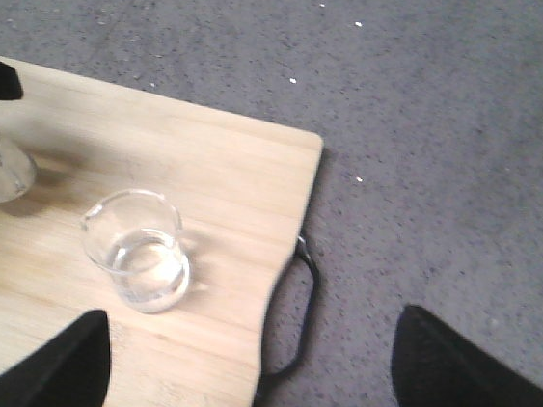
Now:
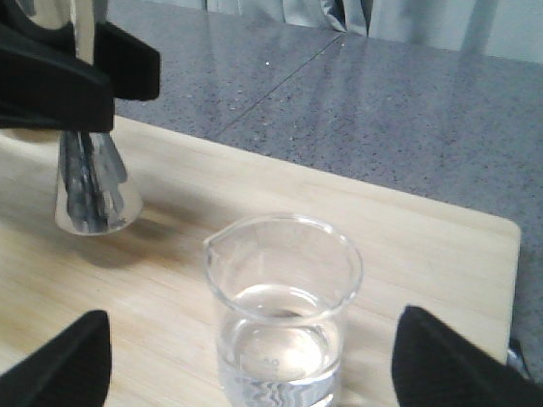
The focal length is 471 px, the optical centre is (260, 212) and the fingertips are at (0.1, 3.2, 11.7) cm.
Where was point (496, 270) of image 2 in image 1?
[299, 180]
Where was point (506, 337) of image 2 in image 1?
[298, 229]
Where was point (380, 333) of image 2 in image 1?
[218, 240]
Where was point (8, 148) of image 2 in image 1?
out of view
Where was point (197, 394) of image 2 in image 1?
[103, 300]
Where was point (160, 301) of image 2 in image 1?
[66, 238]
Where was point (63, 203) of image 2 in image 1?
out of view
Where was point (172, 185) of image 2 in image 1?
[57, 131]
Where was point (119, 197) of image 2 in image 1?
[15, 175]
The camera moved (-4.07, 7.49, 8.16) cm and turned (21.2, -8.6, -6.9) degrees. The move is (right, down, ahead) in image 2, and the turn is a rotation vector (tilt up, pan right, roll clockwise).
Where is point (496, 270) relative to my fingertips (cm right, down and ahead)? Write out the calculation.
In image 1: (299, 180)
Lens distortion: small
Corrected for the turn = (299, 180) rotated by (-21.2, 8.6, 6.9) degrees = (369, 370)
Disparity in x = 369 - 496 = -127 px
Pixels from centre = 369 - 260 = 109 px
Depth = (focal length * move right - pixels from centre * move ahead) / disparity = (471 * (-4.07) - 109 * 8.16) / (-127) = (-1916.97 - 889.44) / (-127) = -2806.41 / (-127) = 22.1 cm
Right of the camera = (x - centre x) * depth / focal length = (496 - 260) * 22.1 / 471 = 11.1 cm
Down from the camera = (y - centre y) * depth / focal length = (270 - 212) * 22.1 / 471 = 2.7 cm
From the fingertips = (right, down, depth) - fingertips = (11.1, 2.7, 22.1) - (0.1, 3.2, 11.7) = (11.0, -0.5, 10.4) cm
Between the fingers? no
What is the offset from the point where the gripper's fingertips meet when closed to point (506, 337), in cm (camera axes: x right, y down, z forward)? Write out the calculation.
In image 1: (298, 229)
Lens distortion: small
Corrected for the turn = (298, 229) rotated by (-21.2, 8.6, 6.9) degrees = (364, 427)
Disparity in x = 364 - 506 = -142 px
Pixels from centre = 364 - 260 = 104 px
Depth = (focal length * move right - pixels from centre * move ahead) / disparity = (471 * (-4.07) - 104 * 8.16) / (-142) = (-1916.97 - 848.64) / (-142) = -2765.61 / (-142) = 19.5 cm
Right of the camera = (x - centre x) * depth / focal length = (506 - 260) * 19.5 / 471 = 10.2 cm
Down from the camera = (y - centre y) * depth / focal length = (337 - 212) * 19.5 / 471 = 5.2 cm
From the fingertips = (right, down, depth) - fingertips = (10.2, 5.2, 19.5) - (0.1, 3.2, 11.7) = (10.1, 2.0, 7.8) cm
Between the fingers? no
